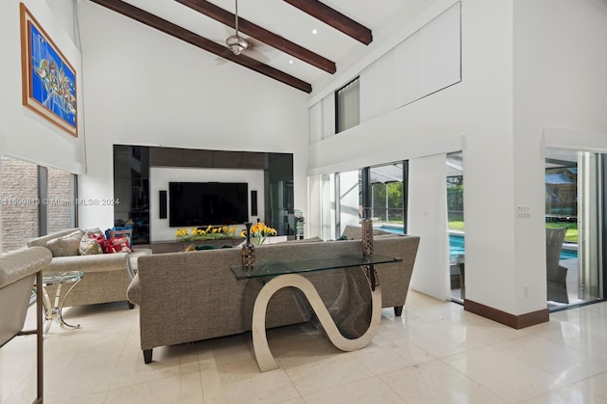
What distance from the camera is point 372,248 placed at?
308 cm

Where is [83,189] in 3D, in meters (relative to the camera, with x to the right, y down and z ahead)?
(-4.05, -0.23, 5.79)

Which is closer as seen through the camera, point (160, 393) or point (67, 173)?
point (160, 393)

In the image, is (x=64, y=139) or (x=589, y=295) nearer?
(x=589, y=295)

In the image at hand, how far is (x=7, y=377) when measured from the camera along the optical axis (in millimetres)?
2321

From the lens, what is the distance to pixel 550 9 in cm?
333

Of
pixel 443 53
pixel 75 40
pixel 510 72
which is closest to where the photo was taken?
pixel 510 72

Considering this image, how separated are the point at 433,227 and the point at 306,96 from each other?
4.90m

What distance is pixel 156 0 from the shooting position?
18.3ft

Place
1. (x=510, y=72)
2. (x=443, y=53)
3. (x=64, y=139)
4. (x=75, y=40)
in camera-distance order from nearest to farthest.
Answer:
(x=510, y=72), (x=443, y=53), (x=64, y=139), (x=75, y=40)

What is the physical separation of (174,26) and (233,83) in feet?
4.94

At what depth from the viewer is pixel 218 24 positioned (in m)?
5.85

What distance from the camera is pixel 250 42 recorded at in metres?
5.01

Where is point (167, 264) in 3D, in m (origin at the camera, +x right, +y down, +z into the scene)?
(-1.03, 0.47, 2.38)

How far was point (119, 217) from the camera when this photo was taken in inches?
234

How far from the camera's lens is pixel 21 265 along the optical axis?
1.31m

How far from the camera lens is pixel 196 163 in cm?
655

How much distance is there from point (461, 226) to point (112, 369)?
12.4ft

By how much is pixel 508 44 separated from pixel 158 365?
4.32 meters

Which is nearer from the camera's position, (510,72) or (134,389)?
(134,389)

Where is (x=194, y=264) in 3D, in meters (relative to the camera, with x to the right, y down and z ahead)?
(-0.86, 0.49, 2.46)

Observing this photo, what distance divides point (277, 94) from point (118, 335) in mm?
5904

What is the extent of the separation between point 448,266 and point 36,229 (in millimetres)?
5375
